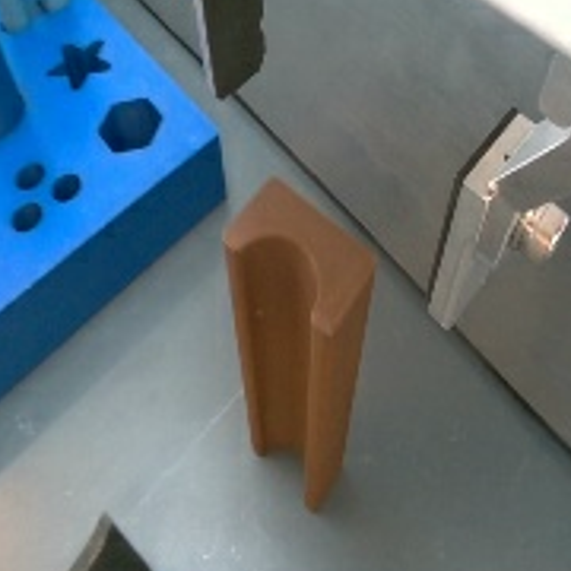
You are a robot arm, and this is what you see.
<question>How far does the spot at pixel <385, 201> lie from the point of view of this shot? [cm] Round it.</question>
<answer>The depth is 34 centimetres.</answer>
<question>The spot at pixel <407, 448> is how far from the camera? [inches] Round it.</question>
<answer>About 12 inches.</answer>
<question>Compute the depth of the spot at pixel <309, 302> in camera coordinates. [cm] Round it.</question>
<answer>Estimated at 18 centimetres.</answer>
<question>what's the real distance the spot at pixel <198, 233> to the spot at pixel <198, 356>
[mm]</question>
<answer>77 millimetres or so.</answer>
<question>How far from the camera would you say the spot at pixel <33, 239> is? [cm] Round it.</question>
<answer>The spot at pixel <33, 239> sits about 30 centimetres away.</answer>
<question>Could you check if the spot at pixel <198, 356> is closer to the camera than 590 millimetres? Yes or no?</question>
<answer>Yes</answer>
